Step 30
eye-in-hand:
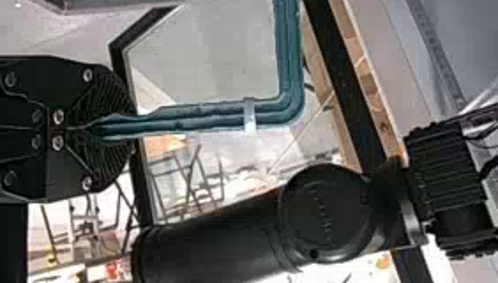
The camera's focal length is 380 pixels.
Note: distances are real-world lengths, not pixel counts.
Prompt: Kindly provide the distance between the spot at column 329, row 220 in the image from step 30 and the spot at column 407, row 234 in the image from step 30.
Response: approximately 2.7in

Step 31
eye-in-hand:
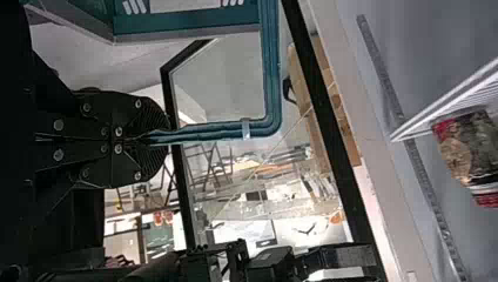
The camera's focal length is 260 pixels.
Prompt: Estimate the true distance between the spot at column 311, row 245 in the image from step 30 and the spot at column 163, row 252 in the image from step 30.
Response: approximately 5.3in

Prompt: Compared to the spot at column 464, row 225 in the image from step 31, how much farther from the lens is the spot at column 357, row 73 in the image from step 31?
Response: approximately 4.8in

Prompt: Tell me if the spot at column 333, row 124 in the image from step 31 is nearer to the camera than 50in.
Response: yes

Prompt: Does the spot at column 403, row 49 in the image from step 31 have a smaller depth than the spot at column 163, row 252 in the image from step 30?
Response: no

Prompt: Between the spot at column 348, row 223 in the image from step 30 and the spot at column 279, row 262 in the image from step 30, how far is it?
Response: approximately 2.6in

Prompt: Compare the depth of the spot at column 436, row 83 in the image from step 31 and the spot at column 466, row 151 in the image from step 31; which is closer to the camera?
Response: the spot at column 466, row 151 in the image from step 31

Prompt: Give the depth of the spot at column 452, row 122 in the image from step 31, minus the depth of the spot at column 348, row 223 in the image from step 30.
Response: 2.3in

